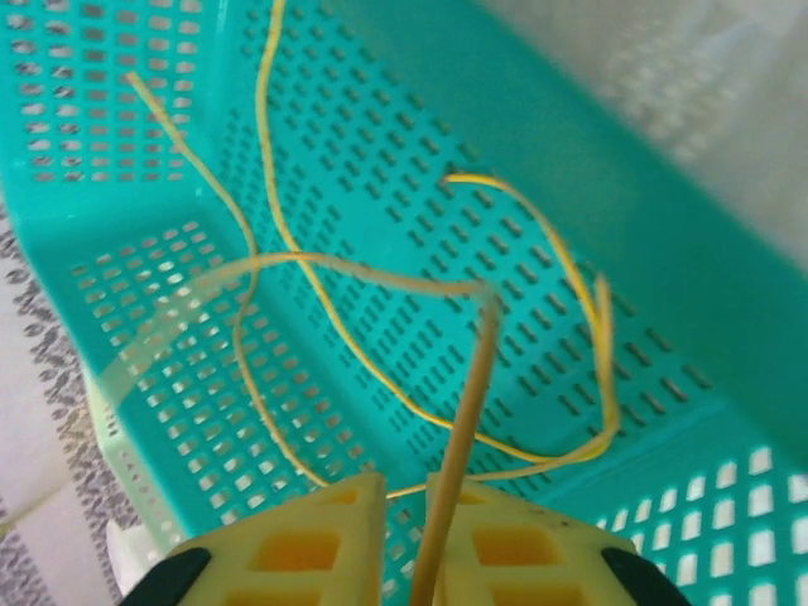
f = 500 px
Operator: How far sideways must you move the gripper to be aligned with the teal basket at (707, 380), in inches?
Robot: 3.6 right
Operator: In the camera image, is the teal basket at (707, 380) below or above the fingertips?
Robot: above
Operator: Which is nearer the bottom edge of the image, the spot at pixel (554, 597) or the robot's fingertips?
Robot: the spot at pixel (554, 597)
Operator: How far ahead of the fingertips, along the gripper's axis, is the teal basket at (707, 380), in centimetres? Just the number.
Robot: 5.4
